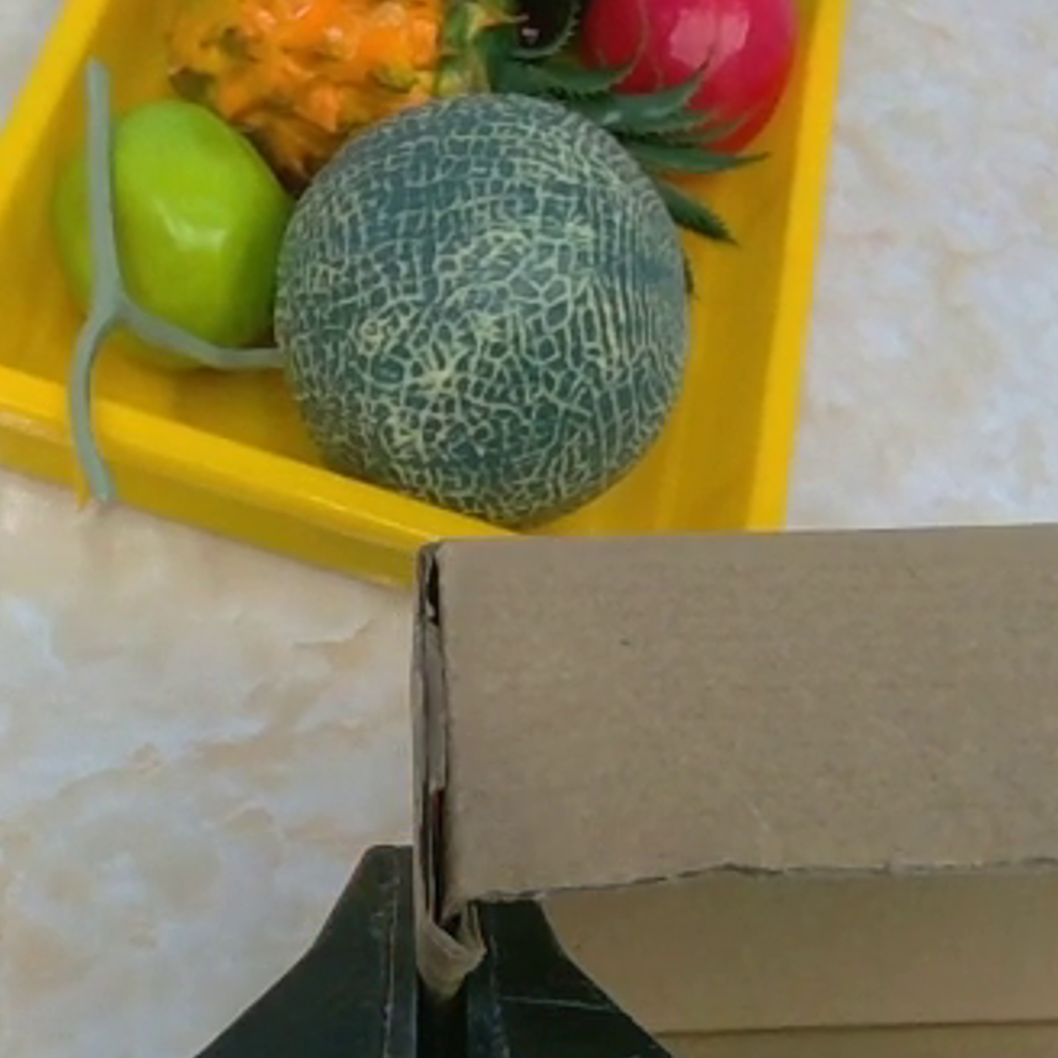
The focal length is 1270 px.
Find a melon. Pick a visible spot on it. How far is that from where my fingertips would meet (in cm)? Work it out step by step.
Where the fingertips would meet: at (450, 880), depth ≈ 14.9 cm
Melon: at (479, 272), depth ≈ 30.6 cm
Forward = object depth - fingertip depth = 30.6 - 14.9 = 15.7 cm
Right of the fingertips ≈ 0.8 cm
Down from the fingertips ≈ -12.7 cm
Distance = sqrt(forward^2 + right^2 + down^2) = sqrt(15.7^2 + 0.8^2 + (-12.7)^2) = 20.2 cm
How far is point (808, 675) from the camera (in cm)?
11.4
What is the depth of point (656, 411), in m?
0.343
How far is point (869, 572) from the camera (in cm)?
12.4
